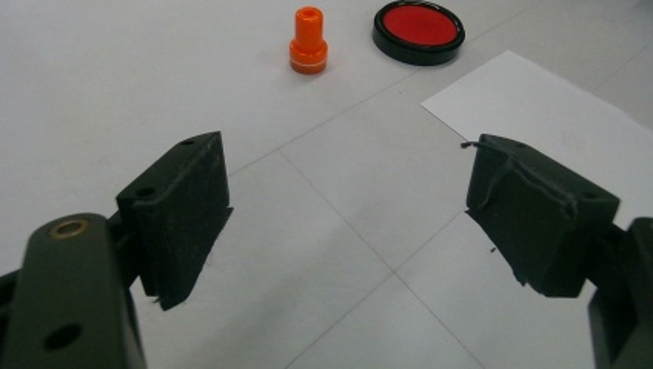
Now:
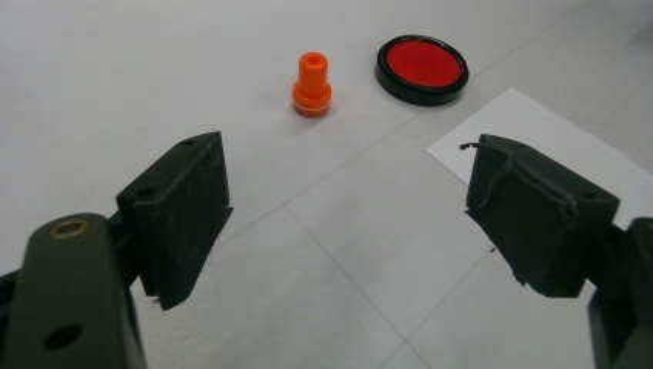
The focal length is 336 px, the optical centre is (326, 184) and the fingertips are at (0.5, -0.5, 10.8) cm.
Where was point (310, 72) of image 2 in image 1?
[306, 25]
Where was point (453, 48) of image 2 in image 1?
[449, 11]
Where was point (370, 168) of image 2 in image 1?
[365, 119]
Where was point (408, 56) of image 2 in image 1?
[405, 19]
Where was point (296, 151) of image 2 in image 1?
[292, 103]
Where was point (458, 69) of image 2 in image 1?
[454, 31]
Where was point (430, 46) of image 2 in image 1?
[427, 10]
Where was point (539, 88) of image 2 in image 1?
[537, 51]
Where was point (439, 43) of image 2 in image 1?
[436, 8]
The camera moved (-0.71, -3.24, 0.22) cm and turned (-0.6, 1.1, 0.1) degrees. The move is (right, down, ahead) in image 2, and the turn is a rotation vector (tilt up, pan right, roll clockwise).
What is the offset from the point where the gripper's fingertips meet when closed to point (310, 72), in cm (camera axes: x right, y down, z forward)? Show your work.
In image 1: (306, 25)
Lens distortion: small
With the camera's turn undone = (306, 25) rotated by (0.6, -1.1, -0.1) degrees = (299, 20)
Shift in y = 20 - 72 = -52 px
Pixels from centre = 20 - 184 = -164 px
Depth = (focal length · move down - pixels from centre · move ahead) / shift = (336 · (-3.24) - (-164) · 0.22) / (-52) = (-1088.64 - (-36.08)) / (-52) = -1052.56 / (-52) = 20.2 cm
Right of the camera = (x - centre x) · depth / focal length = (310 - 326) · 20.2 / 336 = -1.0 cm
Down from the camera = (y - centre y) · depth / focal length = (72 - 184) · 20.2 / 336 = -6.7 cm
Offset = (right, down, depth) - fingertips = (-1.0, -6.7, 20.2) - (0.5, -0.5, 10.8) = (-1.5, -6.2, 9.4) cm
Is that point where the fingertips would close? no
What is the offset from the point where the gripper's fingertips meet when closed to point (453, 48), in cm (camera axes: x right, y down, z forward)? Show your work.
In image 1: (449, 11)
Lens distortion: small
With the camera's turn undone = (449, 11) rotated by (0.6, -1.1, -0.1) degrees = (442, 8)
Shift in y = 8 - 48 = -40 px
Pixels from centre = 8 - 184 = -176 px
Depth = (focal length · move down - pixels from centre · move ahead) / shift = (336 · (-3.24) - (-176) · 0.22) / (-40) = (-1088.64 - (-38.72)) / (-40) = -1049.92 / (-40) = 26.2 cm
Right of the camera ≈ 10.0 cm
Down from the camera ≈ -10.8 cm
Offset = (right, down, depth) - fingertips = (10.0, -10.8, 26.2) - (0.5, -0.5, 10.8) = (9.5, -10.3, 15.4) cm
Is that point where the fingertips would close? no
